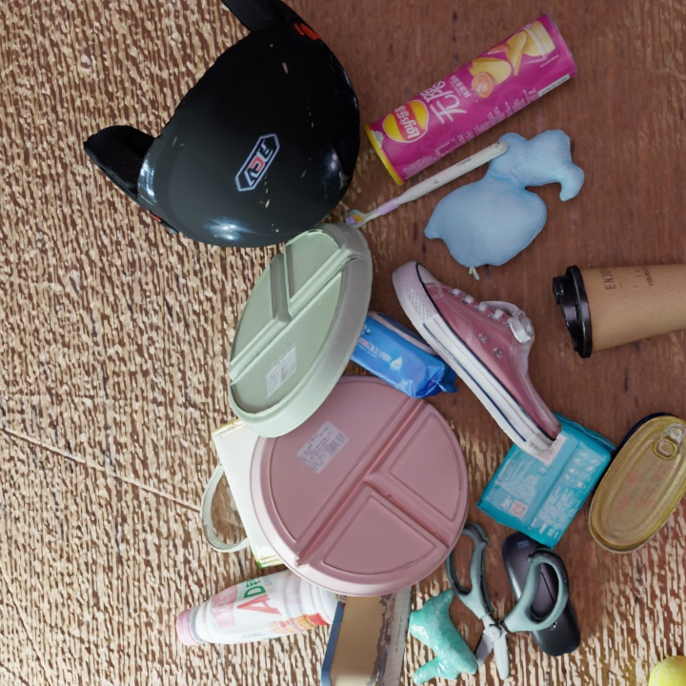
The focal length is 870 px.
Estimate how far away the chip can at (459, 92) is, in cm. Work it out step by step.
Opposite edges: (379, 158), (564, 41)
Actual span parallel to the image plane ≈ 22.2 cm
Apparent span = √((564 - 379)² + (158 - 41)²) = 219 px
Depth = focal length × actual span / apparent span = 870 × 22.2 / 219 = 88.2 cm
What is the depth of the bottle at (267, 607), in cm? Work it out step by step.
Opposite edges: (177, 633), (336, 595)
Actual span parallel to the image plane ≈ 17.9 cm
Apparent span = √((336 - 177)² + (633 - 595)²) = 163 px
Depth = focal length × actual span / apparent span = 870 × 17.9 / 163 = 95.5 cm
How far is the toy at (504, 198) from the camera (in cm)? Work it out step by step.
Opposite edges: (568, 136), (452, 257)
Actual span parallel to the image plane ≈ 17.0 cm
Apparent span = √((568 - 452)² + (257 - 136)²) = 168 px
Depth = focal length × actual span / apparent span = 870 × 17.0 / 168 = 88.0 cm
